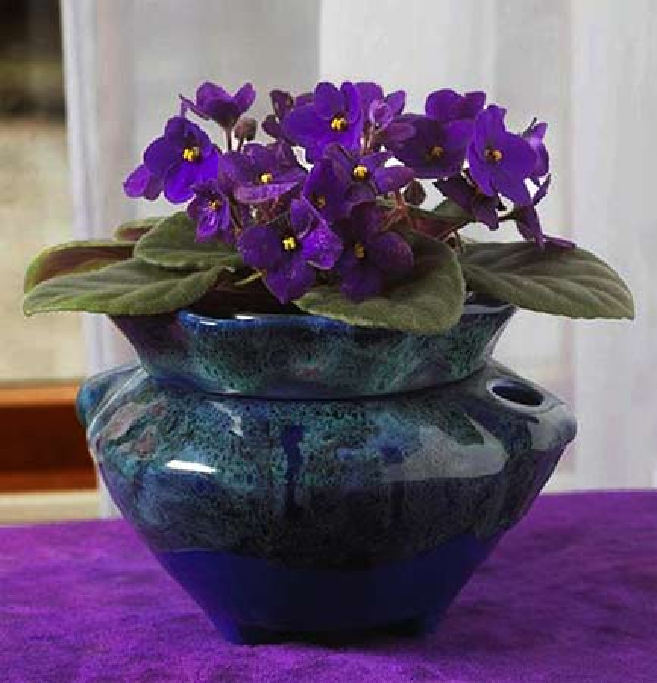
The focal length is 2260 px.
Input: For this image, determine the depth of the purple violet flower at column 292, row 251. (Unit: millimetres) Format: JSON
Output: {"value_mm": 768}
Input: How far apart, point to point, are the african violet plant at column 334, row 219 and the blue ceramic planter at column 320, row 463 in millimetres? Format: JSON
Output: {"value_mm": 85}
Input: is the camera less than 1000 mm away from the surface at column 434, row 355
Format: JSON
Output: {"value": true}
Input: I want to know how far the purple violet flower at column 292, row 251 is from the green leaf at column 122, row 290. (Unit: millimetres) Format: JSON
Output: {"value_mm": 68}
